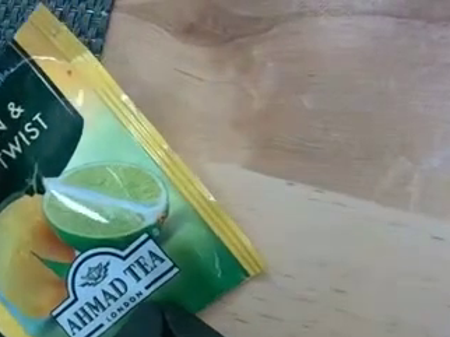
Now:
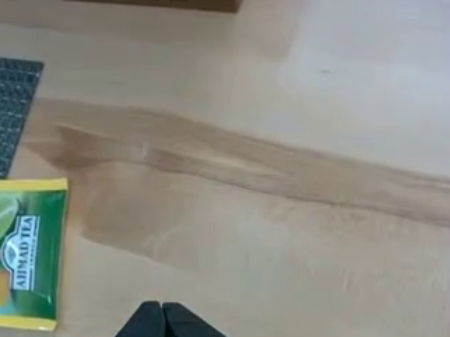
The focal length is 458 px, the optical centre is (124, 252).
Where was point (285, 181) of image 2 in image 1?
out of view
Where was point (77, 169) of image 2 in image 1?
[230, 43]
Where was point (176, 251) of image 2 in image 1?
out of view
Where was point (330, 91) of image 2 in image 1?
out of view
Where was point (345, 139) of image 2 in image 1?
out of view
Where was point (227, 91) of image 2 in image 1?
out of view
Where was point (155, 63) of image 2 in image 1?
out of view
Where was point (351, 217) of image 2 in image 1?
out of view
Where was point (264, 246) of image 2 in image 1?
out of view
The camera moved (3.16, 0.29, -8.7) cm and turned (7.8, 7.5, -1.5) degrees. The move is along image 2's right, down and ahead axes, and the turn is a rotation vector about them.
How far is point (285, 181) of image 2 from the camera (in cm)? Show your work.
Same point in image 1: out of view, so can't triangulate
Depth by eye ≈ 16.7 cm
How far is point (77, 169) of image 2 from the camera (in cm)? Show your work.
Same point in image 1: (230, 43)
Lens distortion: small
Without the rotation = (230, 43) rotated by (-7.8, -7.5, 1.5) degrees = (169, 120)
Disparity in x = 169 - 77 = 92 px
Pixels from centre = 169 - 124 = 45 px
Depth = (focal length · move right - pixels from centre · move ahead) / disparity = (458 · 3.16 - 45 · (-8.7)) / 92 = (1447.28 - (-391.5)) / 92 = 1838.78 / 92 = 20.0 cm
